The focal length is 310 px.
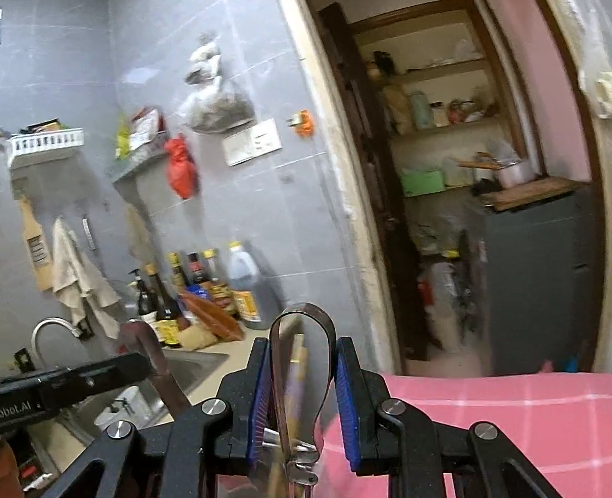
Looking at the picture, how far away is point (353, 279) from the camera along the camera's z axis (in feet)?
2.687

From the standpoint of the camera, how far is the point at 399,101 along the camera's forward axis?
70.24 inches

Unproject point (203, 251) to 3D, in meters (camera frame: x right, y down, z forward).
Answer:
(-0.337, 0.005, 0.996)

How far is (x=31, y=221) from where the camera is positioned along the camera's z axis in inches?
25.79

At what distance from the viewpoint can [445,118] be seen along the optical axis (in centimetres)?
171.0

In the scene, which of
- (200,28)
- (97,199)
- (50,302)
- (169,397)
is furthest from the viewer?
(97,199)

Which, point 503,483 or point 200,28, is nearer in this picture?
point 503,483

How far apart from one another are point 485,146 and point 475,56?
59.2 cm

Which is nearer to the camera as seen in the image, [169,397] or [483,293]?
[169,397]

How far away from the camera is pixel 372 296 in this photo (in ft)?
2.690

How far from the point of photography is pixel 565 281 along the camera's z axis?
2.880 feet

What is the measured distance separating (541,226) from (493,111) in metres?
1.097

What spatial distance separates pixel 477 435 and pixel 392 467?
2.3cm

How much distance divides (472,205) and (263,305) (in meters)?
1.003

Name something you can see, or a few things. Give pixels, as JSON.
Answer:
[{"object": "metal peeler", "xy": [296, 383]}]

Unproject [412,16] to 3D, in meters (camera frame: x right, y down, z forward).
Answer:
(0.679, -1.486, 1.498)

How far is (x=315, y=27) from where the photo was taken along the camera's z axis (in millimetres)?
711

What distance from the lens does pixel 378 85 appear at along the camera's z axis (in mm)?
1764
